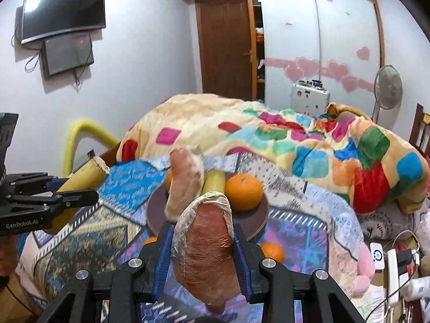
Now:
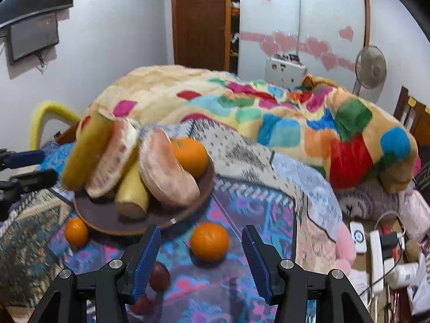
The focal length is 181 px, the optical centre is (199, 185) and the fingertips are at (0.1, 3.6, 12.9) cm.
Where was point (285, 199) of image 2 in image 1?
[320, 224]
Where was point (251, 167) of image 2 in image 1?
[293, 198]
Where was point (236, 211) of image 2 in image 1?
[285, 234]
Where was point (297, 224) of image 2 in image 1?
[329, 243]
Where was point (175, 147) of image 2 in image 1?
[239, 182]
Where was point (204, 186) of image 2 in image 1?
[261, 214]
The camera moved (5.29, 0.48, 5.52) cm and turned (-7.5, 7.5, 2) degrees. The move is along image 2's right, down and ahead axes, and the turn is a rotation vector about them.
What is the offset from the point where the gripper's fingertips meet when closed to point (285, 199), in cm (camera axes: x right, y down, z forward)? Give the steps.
Match in image 1: (320, 224)
Lens distortion: too large to triangulate
Estimated depth ≈ 21.1 cm
Right of the camera ≈ 10.9 cm
Down from the camera ≈ 1.8 cm
From the fingertips = (right, down, depth) − fingertips = (10.9, 1.8, 21.1) − (0.1, 3.6, 12.9) = (10.8, -1.8, 8.2) cm
Between the fingers? no
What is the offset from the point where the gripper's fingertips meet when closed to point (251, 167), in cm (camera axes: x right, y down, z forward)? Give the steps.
Match in image 1: (293, 198)
Lens distortion: too large to triangulate
Estimated depth ≈ 24.5 cm
Right of the camera ≈ 7.2 cm
Down from the camera ≈ -2.4 cm
From the fingertips = (right, down, depth) − fingertips = (7.2, -2.4, 24.5) − (0.1, 3.6, 12.9) = (7.1, -6.0, 11.6) cm
Between the fingers? no
